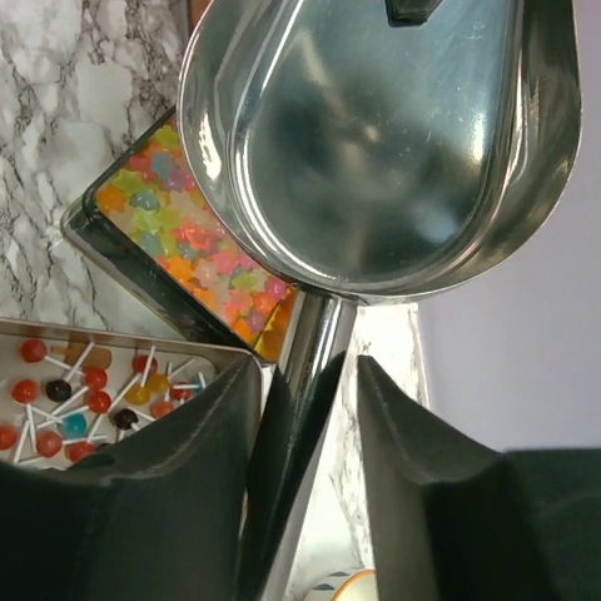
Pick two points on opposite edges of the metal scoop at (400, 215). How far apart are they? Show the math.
Real span ~ 10.1 cm
Edges: (218, 215), (547, 215)
Span in the image = 547 - 218 = 329 px
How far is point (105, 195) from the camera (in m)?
0.33
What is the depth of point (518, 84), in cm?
16.4
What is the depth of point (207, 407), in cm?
10.2
